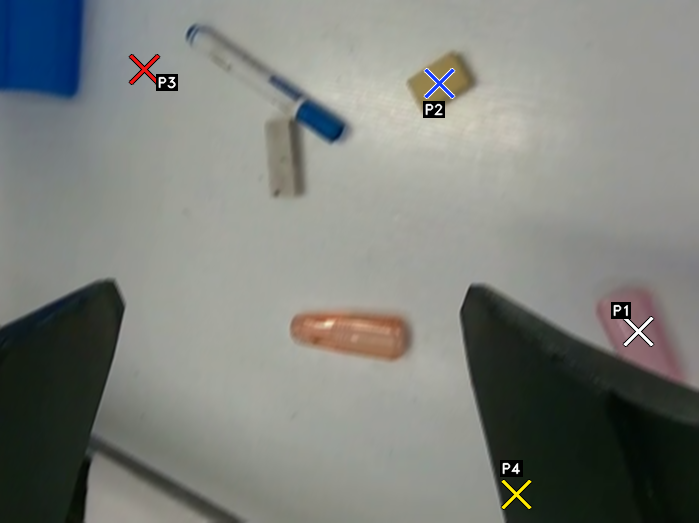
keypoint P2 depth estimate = 35.4 cm.
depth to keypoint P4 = 11.6 cm.
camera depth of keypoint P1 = 33.5 cm.
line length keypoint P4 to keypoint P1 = 25.2 cm.
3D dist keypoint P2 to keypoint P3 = 25.0 cm.
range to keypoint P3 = 46.5 cm.
